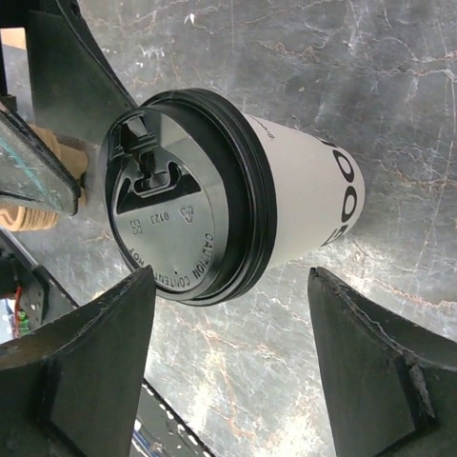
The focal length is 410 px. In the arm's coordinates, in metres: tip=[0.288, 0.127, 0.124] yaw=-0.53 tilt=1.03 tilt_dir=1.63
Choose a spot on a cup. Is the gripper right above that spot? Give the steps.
Cup: at (235, 192)
Where the gripper would land: (232, 275)
Offset right in the picture ≈ 0.006 m
Offset up in the picture ≈ 0.030 m
Picture right, in the arm's axes = (cos(yaw), sin(yaw)) = (cos(-0.53), sin(-0.53)) = (0.863, -0.506)
Picture up, in the arm's axes = (-sin(yaw), cos(yaw)) = (0.506, 0.863)
Move = offset right · picture right + offset up · picture up = 0.006 · (0.863, -0.506) + 0.030 · (0.506, 0.863) = (0.020, 0.023) m
New position = tip + move = (0.288, 0.127) + (0.020, 0.023) = (0.308, 0.150) m
Length of the move = √(0.020² + 0.023²) = 0.030 m
Lined up (within 0.02 m)? 0.030 ≥ 0.02, so no
